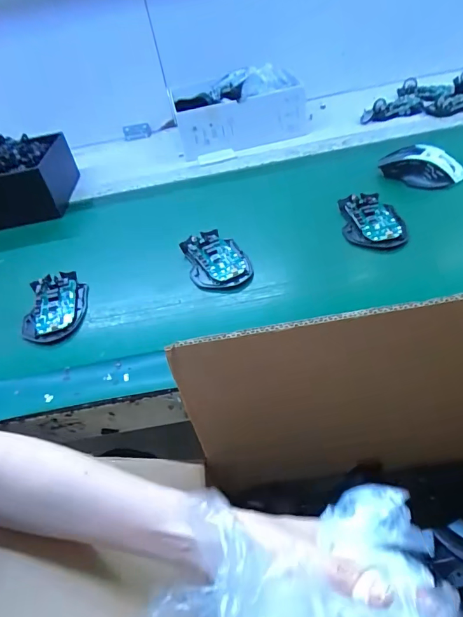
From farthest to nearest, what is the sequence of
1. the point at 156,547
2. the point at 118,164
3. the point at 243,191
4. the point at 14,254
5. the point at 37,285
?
the point at 118,164, the point at 243,191, the point at 14,254, the point at 37,285, the point at 156,547

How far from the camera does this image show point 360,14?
840 millimetres

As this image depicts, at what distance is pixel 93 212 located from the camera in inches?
27.95

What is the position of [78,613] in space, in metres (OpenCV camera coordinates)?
(-0.115, 0.229, 0.302)

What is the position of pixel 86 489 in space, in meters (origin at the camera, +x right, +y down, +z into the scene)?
(-0.107, 0.133, 0.296)

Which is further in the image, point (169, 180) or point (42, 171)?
point (169, 180)

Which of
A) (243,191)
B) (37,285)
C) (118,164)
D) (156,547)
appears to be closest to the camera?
(156,547)

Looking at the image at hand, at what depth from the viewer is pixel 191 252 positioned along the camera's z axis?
531 mm

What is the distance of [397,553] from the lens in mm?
236

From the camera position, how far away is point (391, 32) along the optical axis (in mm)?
944

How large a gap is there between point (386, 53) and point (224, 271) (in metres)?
0.89

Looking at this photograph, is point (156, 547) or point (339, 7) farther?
point (339, 7)

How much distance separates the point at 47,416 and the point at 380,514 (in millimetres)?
301

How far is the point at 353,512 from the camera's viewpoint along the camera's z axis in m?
0.26

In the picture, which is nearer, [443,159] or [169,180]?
[443,159]

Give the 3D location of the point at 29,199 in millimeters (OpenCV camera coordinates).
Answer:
(-345, -187, 688)

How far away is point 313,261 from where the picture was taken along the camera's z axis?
780 millimetres

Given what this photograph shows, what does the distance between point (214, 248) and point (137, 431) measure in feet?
0.80

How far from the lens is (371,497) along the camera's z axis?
25.8 cm

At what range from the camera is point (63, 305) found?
0.50m

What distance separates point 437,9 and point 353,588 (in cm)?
117.9

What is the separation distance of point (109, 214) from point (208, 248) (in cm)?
27.2

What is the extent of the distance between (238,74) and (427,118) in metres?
0.40
